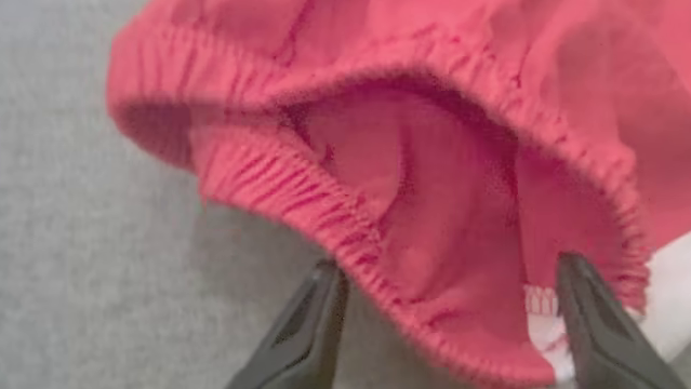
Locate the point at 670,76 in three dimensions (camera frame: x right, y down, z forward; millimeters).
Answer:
(100, -37, 150)

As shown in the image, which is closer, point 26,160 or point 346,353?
point 346,353

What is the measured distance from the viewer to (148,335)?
12.1 centimetres

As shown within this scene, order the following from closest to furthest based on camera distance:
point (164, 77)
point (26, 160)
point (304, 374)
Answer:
point (304, 374), point (164, 77), point (26, 160)

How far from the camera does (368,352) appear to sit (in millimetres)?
122

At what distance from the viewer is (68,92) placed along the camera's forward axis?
17.5 cm

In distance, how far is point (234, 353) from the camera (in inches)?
4.73

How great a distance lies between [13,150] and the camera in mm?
156

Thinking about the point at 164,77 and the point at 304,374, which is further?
the point at 164,77

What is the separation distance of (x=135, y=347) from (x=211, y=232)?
34mm

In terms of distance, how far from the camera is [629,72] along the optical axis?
0.471 ft

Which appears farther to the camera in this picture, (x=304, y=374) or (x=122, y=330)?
(x=122, y=330)

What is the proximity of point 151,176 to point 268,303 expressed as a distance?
0.05 meters

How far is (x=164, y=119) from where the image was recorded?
0.401 feet

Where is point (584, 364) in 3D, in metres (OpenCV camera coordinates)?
(0.037, 0.027, 0.077)

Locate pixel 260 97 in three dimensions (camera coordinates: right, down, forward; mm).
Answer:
(-16, -19, 112)

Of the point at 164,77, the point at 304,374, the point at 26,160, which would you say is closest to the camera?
the point at 304,374

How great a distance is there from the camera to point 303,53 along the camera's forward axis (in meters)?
0.12

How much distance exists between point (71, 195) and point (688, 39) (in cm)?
22.5

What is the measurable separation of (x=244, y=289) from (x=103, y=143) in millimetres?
63

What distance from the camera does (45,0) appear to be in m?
0.21
